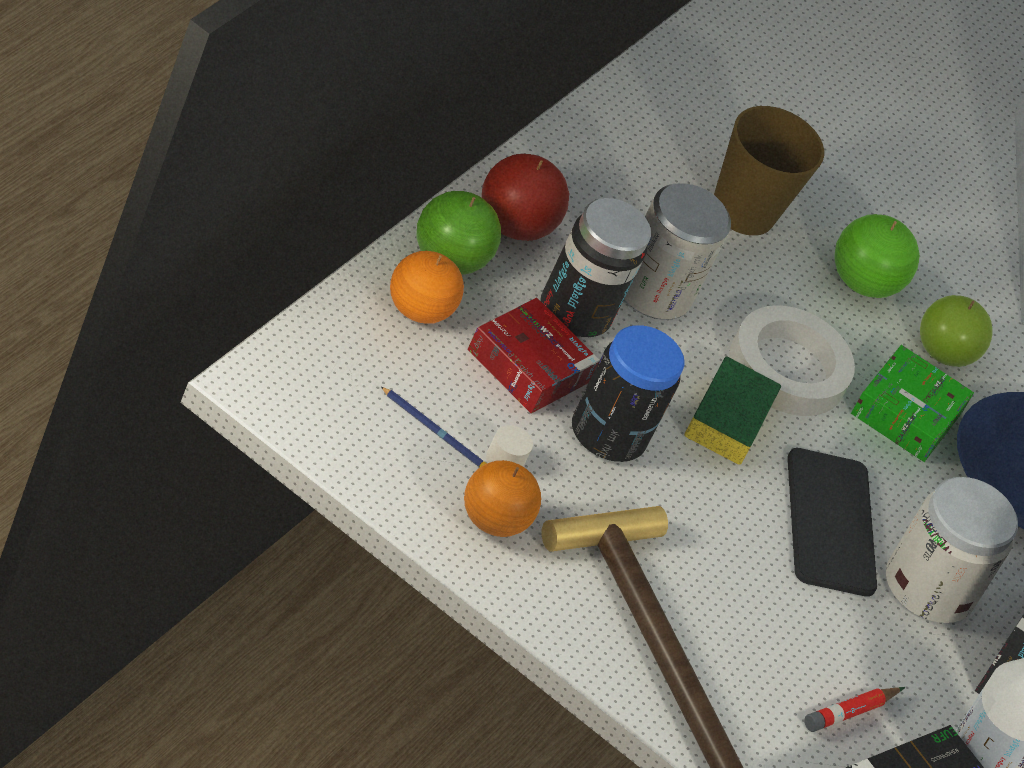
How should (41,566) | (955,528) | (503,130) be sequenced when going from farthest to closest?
(503,130), (41,566), (955,528)

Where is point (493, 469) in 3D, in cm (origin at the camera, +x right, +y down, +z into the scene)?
(-1.6, 7.2, 335.6)

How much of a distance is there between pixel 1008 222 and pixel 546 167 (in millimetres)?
527

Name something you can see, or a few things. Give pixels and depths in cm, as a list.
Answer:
- jar (628, 393): 342.0 cm
- cylinder (510, 445): 342.2 cm

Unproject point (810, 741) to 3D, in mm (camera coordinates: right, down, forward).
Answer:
(250, 299, 3341)

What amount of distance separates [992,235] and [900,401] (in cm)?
31.4

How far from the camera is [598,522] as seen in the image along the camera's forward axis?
133.68 inches

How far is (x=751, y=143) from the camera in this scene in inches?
147.46

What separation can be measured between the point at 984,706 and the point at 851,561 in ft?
0.851

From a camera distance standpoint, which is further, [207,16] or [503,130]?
[503,130]

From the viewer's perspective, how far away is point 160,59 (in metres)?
4.781

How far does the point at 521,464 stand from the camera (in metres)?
3.431

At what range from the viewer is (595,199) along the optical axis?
3708mm

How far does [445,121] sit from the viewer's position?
384.6 centimetres

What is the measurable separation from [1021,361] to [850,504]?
305 mm

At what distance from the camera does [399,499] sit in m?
3.377

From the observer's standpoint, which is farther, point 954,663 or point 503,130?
point 503,130

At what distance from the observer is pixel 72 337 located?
4.433 m
